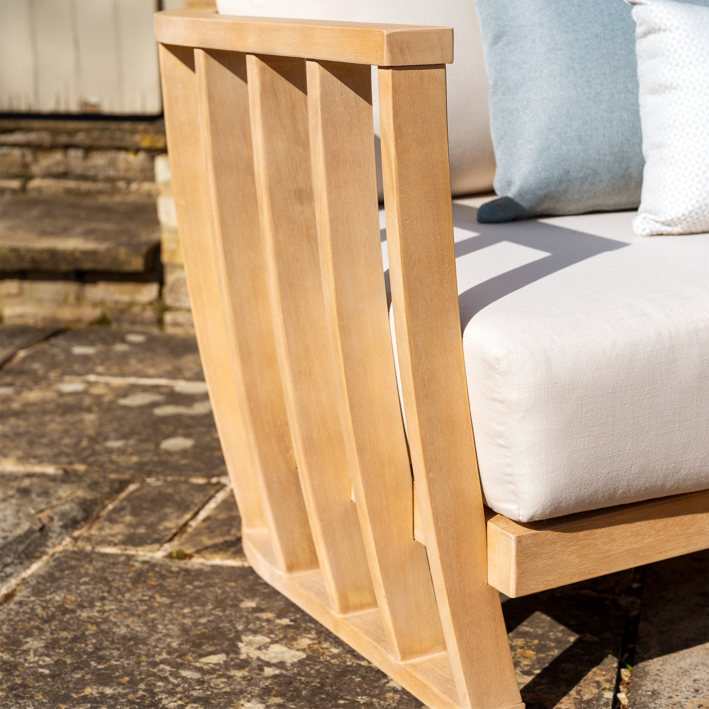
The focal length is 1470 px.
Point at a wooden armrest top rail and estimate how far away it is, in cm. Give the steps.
Position in the image: (307, 37)
Endpoints: (154, 25), (452, 48)
Span in the image = √((452 − 154)² + (48 − 25)²) = 299 px
Physical span ≈ 28.5 cm
Depth = focal length × physical span ÷ span in the image = 1470 × 28.5 ÷ 299 = 140.1 cm
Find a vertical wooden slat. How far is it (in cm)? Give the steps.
Position in the image: (367, 350)
Endpoints: (329, 65), (410, 656)
Span in the image = √((410 − 329)² + (656 − 65)²) = 597 px
Physical span ≈ 58.8 cm
Depth = focal length × physical span ÷ span in the image = 1470 × 58.8 ÷ 597 = 144.8 cm
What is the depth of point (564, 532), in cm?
140.2
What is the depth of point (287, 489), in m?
1.653
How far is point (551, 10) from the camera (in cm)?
165.1
